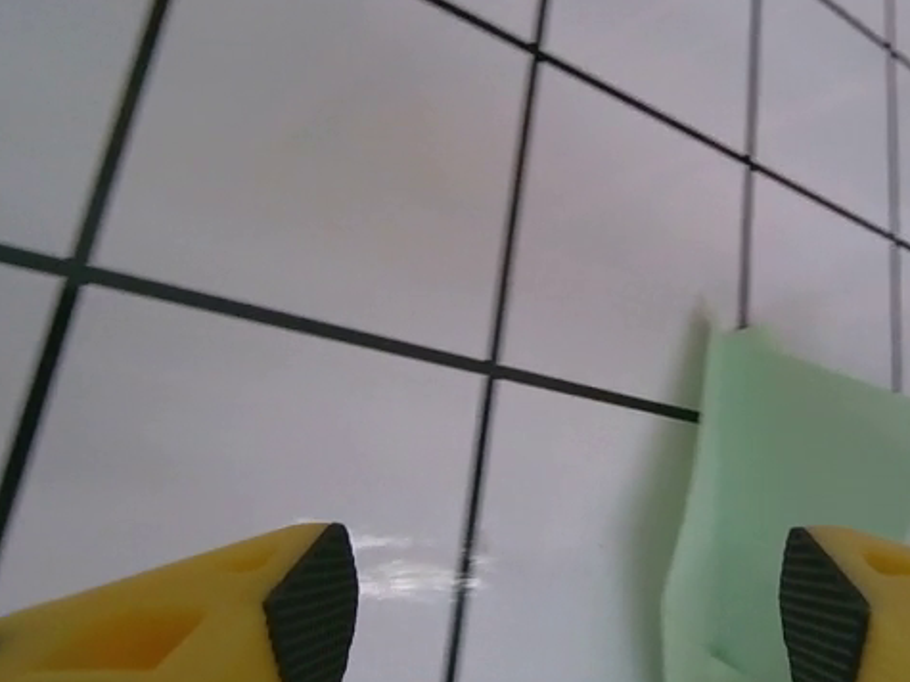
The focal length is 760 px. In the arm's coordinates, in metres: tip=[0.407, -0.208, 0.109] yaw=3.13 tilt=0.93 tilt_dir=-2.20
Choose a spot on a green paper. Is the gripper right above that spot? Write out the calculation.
Green paper: pixel (805, 443)
Where the gripper would land: (294, 522)
Offset right in the picture ~ 0.185 m
Offset up in the picture ~ 0.022 m
Picture right, in the arm's axes = (cos(yaw), sin(yaw)) = (cos(3.13), sin(3.13)) = (-1.000, 0.012)
Picture up, in the arm's axes = (-sin(yaw), cos(yaw)) = (-0.012, -1.000)
Move = offset right * picture right + offset up * picture up = 0.185 * (-1.000, 0.012) + 0.022 * (-0.012, -1.000) = (-0.185, -0.020) m
New position = tip + move = (0.407, -0.208) + (-0.185, -0.020) = (0.222, -0.228) m
Distance to move = sqrt((-0.185)**2 + (-0.020)**2) = 0.186 m
Lined up (within 0.02 m)? 0.186 >= 0.02, so no
